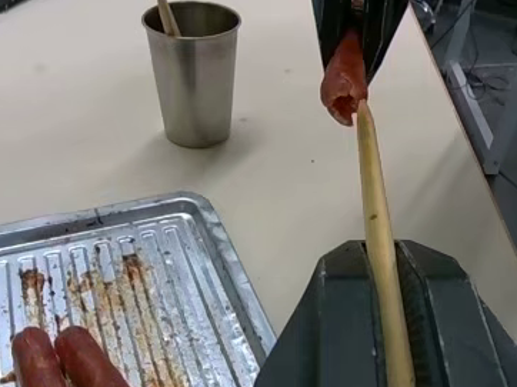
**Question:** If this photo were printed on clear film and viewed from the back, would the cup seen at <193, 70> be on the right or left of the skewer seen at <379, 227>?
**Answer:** Right

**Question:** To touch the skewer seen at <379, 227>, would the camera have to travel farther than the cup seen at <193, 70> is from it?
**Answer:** No

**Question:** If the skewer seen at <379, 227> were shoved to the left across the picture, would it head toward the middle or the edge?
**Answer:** The middle

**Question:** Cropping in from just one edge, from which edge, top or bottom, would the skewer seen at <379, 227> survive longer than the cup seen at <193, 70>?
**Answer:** Top

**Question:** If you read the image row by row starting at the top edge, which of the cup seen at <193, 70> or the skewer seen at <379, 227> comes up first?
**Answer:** The cup

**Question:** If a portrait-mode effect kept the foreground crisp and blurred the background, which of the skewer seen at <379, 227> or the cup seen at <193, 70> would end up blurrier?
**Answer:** The cup

